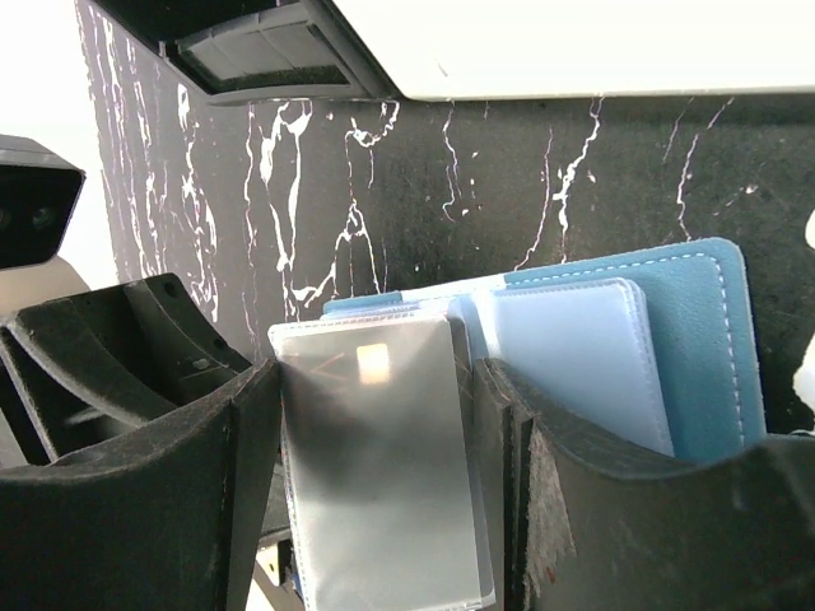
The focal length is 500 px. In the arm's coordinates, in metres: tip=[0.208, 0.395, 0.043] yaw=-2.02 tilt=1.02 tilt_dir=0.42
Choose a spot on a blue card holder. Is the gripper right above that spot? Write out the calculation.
Blue card holder: pixel (692, 283)
Where the gripper would land: (381, 366)
Gap right in the image ≈ 0.072 m
Gap up in the image ≈ 0.036 m
Image right, in the arm's axes = (cos(yaw), sin(yaw)) = (cos(-2.02), sin(-2.02)) = (-0.434, -0.901)
Image up, in the arm's axes = (-sin(yaw), cos(yaw)) = (0.901, -0.434)
Move = gap right × image right + gap up × image up = 0.072 × (-0.434, -0.901) + 0.036 × (0.901, -0.434) = (0.001, -0.080) m
New position = tip + move = (0.208, 0.395) + (0.001, -0.080) = (0.209, 0.315) m
Length of the move = √(0.001² + (-0.080)²) = 0.080 m
Lined up (within 0.02 m)? 0.080 ≥ 0.02, so no
